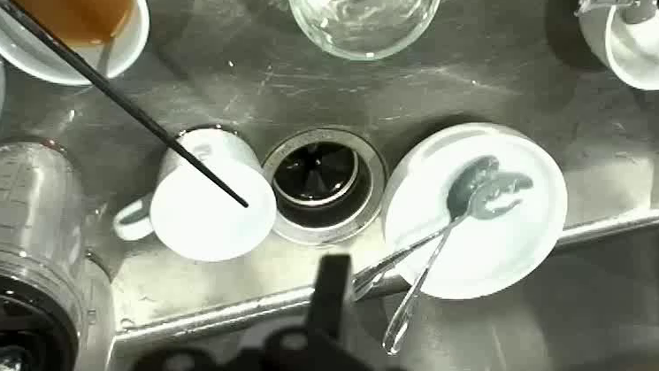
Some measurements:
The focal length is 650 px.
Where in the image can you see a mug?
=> (217, 233)
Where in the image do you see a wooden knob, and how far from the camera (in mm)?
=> I can't answer that: there isn't a wooden knob in the photo.
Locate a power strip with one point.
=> I can't see the power strip here.
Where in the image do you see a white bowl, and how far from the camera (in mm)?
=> (527, 241), 624 mm
